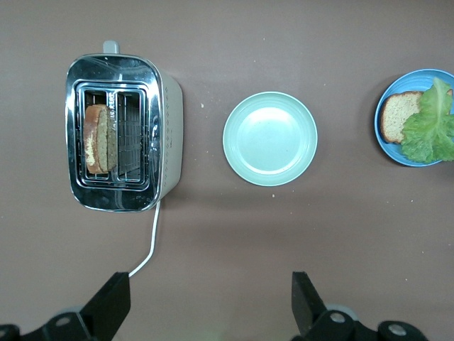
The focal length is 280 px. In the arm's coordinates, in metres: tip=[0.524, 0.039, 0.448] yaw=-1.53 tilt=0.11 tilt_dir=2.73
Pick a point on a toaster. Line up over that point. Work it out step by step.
Toaster: at (142, 99)
Going straight down, the gripper lands at: (234, 164)
Offset right in the image ≈ -0.132 m
Offset up in the image ≈ 0.127 m
Image right, in the arm's axes = (cos(yaw), sin(yaw)) = (cos(-1.53), sin(-1.53)) = (0.041, -0.999)
Image up, in the arm's axes = (-sin(yaw), cos(yaw)) = (0.999, 0.041)
Move = offset right × image right + offset up × image up = -0.132 × (0.041, -0.999) + 0.127 × (0.999, 0.041) = (0.121, 0.137) m
New position = tip + move = (0.524, 0.039) + (0.121, 0.137) = (0.645, 0.176) m
Length of the move = √(0.121² + 0.137²) = 0.183 m
Already lined up (within 0.02 m)? 0.183 ≥ 0.02, so no
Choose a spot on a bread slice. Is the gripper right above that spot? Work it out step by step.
Bread slice: at (100, 134)
Going straight down, the gripper lands at: (234, 164)
Offset right in the image ≈ -0.186 m
Offset up in the image ≈ 0.077 m
Image right, in the arm's axes = (cos(yaw), sin(yaw)) = (cos(-1.53), sin(-1.53)) = (0.041, -0.999)
Image up, in the arm's axes = (-sin(yaw), cos(yaw)) = (0.999, 0.041)
Move = offset right × image right + offset up × image up = -0.186 × (0.041, -0.999) + 0.077 × (0.999, 0.041) = (0.069, 0.189) m
New position = tip + move = (0.524, 0.039) + (0.069, 0.189) = (0.593, 0.228) m
Length of the move = √(0.069² + 0.189²) = 0.201 m
Lined up (within 0.02 m)? 0.201 ≥ 0.02, so no
